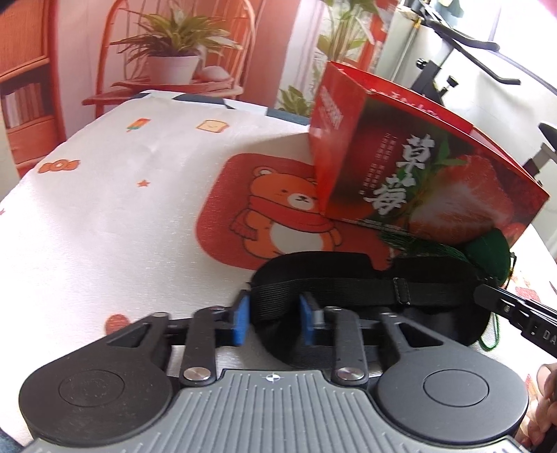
Q: Give me the depth of the black eye mask located at (x=348, y=271). Round it. Don't use digits.
A: Seventeen centimetres.
Q: Let me know the depth of the white tablecloth located at (x=104, y=208). Round it. Don't use digits.
A: Twenty centimetres.
Q: Work out how much farther point (x=153, y=143) lies from the camera than point (x=480, y=307) does. Round it. Don't use digits.
A: Fourteen centimetres.
Q: Point (x=142, y=81) is further than point (x=462, y=213) by how much? Round it. Don't use digits.
A: Thirty-one centimetres.
Q: Find the distance between point (x=263, y=138) and the camera. Round it. Don't use digits.
A: Thirty-six centimetres.
